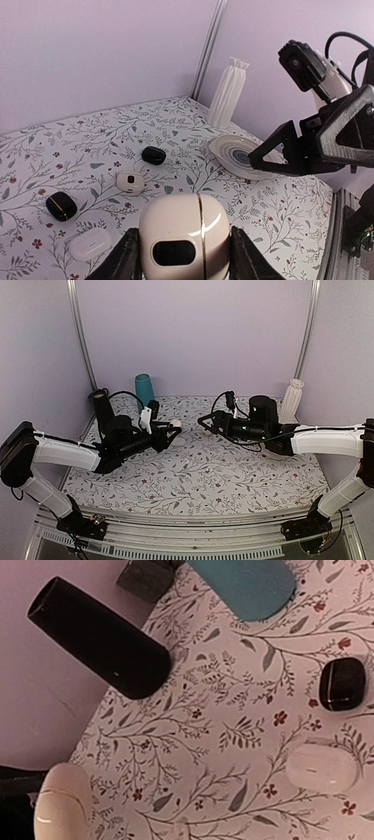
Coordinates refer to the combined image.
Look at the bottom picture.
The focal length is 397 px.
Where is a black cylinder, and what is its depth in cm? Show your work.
Location: (99, 638)
Opposite edges: (37, 595), (162, 683)
Size in pixels = sqrt((162 - 37)^2 + (683 - 595)^2) = 153 px
Actual size: about 22.2 cm
Distance = focal length * actual size / size in pixels = 397 * 22.2 / 153 = 57.6 cm
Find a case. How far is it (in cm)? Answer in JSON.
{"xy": [322, 768], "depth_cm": 29.5}
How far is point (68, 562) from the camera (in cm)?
72.3
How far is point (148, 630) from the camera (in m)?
0.717
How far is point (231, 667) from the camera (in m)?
0.482
